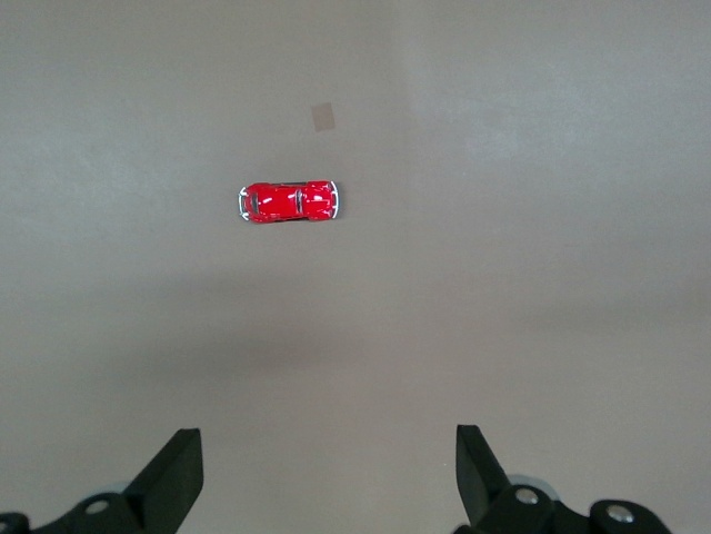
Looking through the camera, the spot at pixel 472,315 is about 21.3 in away.
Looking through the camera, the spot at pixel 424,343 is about 21.6 in away.
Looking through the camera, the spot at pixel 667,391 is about 21.7 in away.
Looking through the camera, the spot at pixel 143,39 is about 19.2 in away.
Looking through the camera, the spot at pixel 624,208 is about 20.0 in away.
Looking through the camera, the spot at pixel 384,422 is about 22.5 in away.
